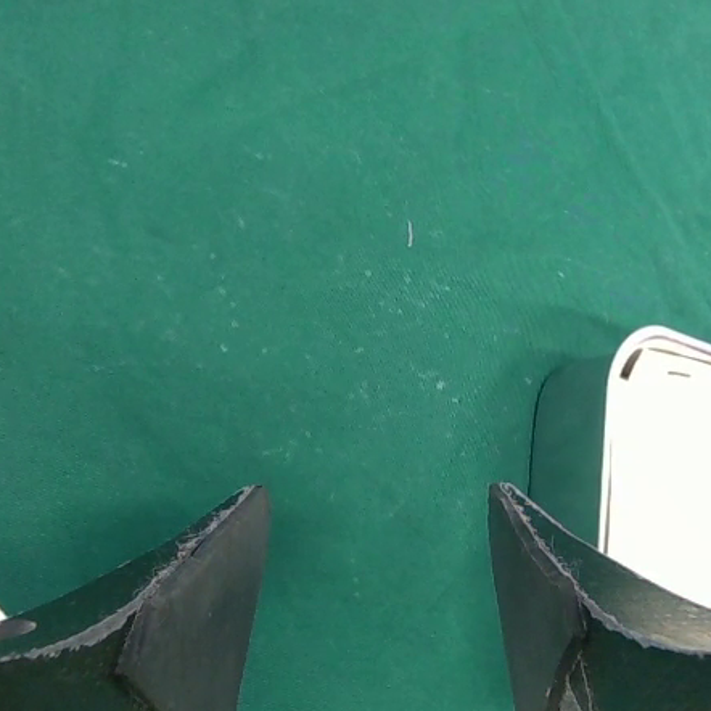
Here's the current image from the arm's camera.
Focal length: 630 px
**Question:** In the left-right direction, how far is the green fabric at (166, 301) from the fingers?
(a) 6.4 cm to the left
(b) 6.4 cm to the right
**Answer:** a

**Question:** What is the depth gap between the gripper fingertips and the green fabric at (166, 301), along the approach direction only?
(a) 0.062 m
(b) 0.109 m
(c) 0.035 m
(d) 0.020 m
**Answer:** a

